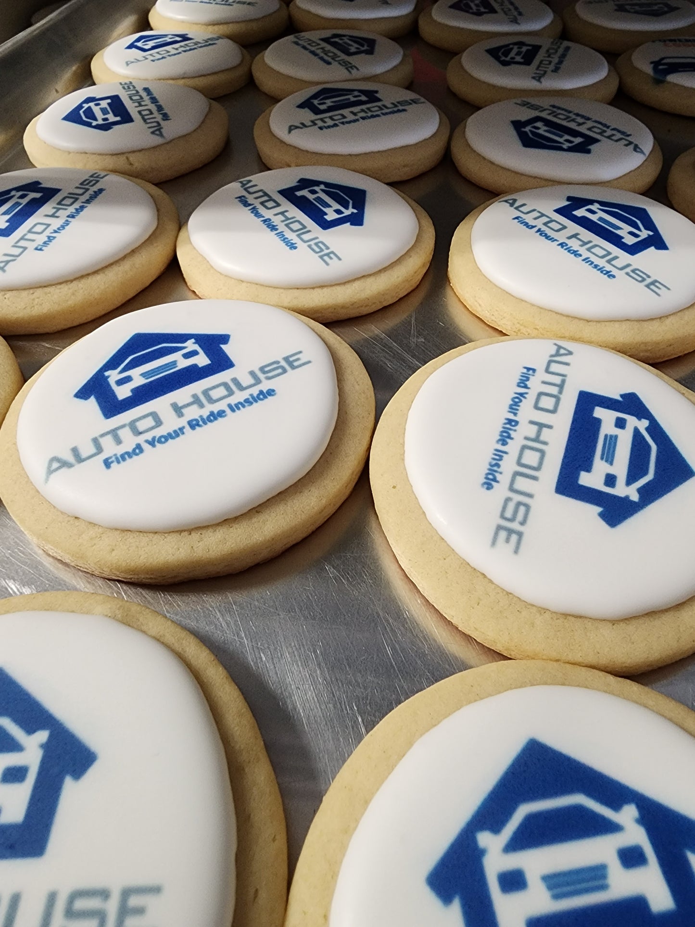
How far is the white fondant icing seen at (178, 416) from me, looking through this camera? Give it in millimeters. Roughly 201 mm
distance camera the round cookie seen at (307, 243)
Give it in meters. Roughly 0.242 m
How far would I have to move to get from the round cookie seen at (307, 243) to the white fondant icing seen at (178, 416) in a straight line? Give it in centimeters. Roughly 6.8 cm
